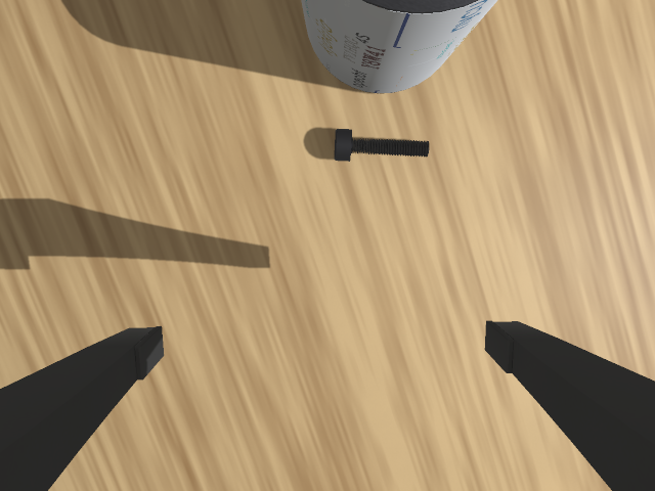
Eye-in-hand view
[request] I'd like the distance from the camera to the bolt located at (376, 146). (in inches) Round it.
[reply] around 8 in
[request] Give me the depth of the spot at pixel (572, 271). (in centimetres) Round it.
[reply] around 23 cm
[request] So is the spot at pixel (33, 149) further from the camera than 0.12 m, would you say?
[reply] yep
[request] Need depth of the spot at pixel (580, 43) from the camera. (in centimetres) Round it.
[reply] around 22 cm
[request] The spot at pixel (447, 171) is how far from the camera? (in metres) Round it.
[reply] around 0.23 m
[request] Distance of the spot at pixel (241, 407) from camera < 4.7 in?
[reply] nope
